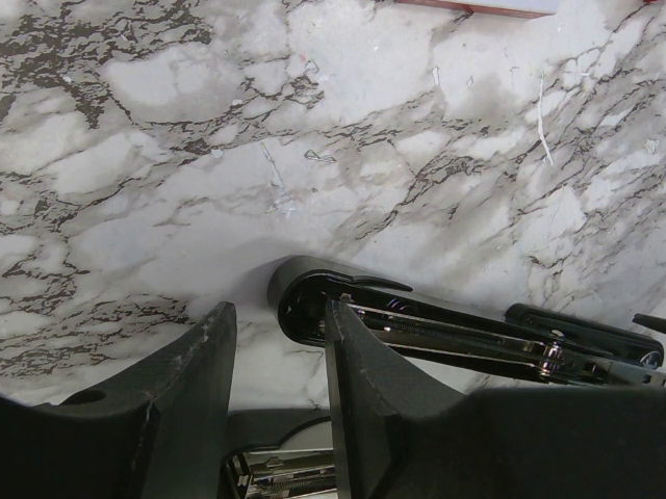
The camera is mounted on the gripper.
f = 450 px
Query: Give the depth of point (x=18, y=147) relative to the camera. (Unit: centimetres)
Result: 12.2 centimetres
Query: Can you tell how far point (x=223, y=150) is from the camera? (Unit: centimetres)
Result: 14.8 centimetres
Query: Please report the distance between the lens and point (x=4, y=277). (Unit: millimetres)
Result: 129 millimetres
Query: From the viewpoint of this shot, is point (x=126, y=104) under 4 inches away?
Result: No
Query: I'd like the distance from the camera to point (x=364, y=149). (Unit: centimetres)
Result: 17.2 centimetres
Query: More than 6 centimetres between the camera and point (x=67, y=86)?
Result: Yes
